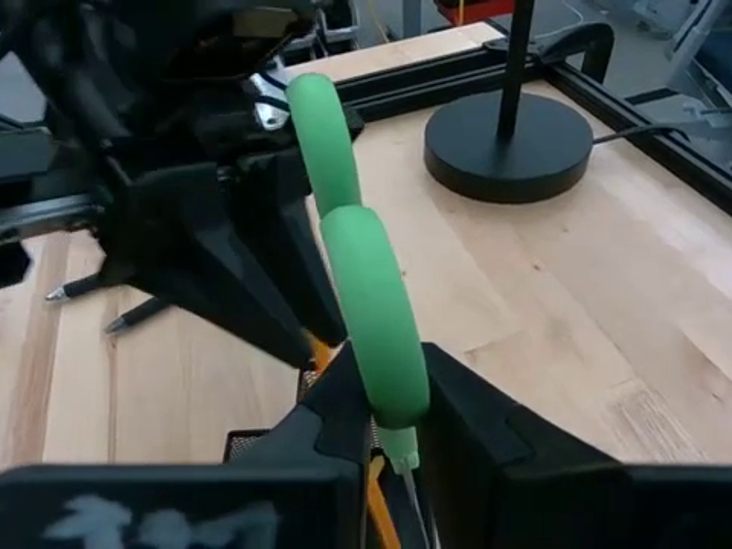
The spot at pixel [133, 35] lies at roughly 162 millimeters from the camera.
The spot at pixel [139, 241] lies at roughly 160 millimeters from the camera.
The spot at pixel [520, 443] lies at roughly 63 millimeters from the camera.
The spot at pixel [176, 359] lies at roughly 348 millimeters from the camera.
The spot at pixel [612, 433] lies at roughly 292 millimeters from the camera.
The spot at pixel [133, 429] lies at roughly 312 millimeters from the camera.
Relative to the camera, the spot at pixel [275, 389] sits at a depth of 326 millimeters.
